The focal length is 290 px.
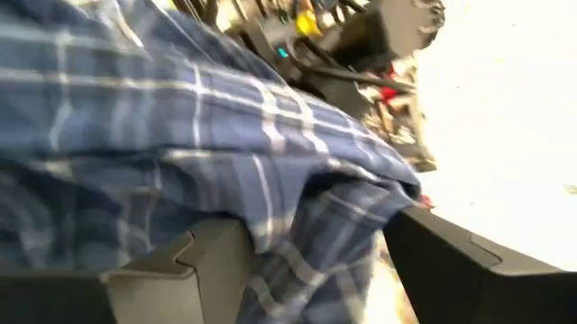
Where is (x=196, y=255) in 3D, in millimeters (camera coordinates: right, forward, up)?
(-19, 62, -20)

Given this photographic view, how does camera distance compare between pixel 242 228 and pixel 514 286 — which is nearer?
pixel 514 286

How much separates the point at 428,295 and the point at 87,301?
0.076 m

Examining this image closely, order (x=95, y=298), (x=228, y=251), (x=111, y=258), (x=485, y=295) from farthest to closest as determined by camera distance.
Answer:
(x=111, y=258), (x=228, y=251), (x=485, y=295), (x=95, y=298)

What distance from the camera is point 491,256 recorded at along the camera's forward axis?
0.201 ft

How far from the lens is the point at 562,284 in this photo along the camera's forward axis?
0.139ft

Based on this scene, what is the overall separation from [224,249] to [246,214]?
0.055 feet

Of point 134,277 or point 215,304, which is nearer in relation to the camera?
point 134,277

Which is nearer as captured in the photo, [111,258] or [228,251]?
[228,251]

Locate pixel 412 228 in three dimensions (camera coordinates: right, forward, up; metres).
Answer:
(0.036, 0.082, -0.019)

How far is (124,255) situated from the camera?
0.113 meters

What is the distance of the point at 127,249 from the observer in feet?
0.370

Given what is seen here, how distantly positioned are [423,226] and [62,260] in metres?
0.136

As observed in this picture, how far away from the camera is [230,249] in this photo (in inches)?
3.18

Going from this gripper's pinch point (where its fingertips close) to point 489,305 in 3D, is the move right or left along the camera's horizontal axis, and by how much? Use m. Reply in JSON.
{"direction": "right", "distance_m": 0.029}

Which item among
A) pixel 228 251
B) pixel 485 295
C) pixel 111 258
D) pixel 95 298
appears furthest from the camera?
pixel 111 258

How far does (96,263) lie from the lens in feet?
0.376

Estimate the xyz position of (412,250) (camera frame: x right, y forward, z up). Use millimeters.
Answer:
(36, 83, -25)

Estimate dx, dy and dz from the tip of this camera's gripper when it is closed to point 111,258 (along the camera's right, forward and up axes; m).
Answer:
(-0.079, 0.004, -0.019)

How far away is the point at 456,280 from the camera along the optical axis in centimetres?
6.5

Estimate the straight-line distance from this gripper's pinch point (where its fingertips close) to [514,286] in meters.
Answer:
0.066

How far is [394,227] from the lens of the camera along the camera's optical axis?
93mm

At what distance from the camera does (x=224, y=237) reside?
0.248 feet

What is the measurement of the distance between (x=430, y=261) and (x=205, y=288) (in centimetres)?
5.6

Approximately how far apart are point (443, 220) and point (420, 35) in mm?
236

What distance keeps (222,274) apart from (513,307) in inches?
2.44
